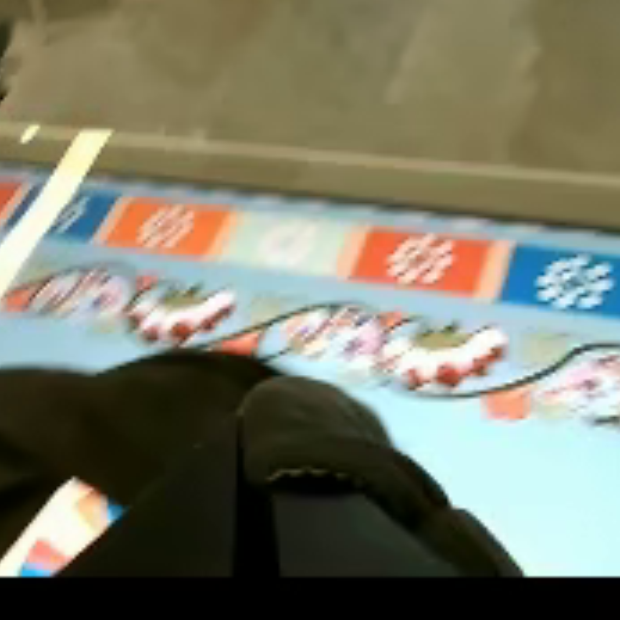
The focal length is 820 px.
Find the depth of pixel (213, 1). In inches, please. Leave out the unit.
110.6

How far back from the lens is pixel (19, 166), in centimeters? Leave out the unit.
107.4

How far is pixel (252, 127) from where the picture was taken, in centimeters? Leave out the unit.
232.2

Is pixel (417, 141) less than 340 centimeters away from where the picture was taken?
yep

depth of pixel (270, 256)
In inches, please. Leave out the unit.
35.5

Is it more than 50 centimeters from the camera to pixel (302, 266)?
yep

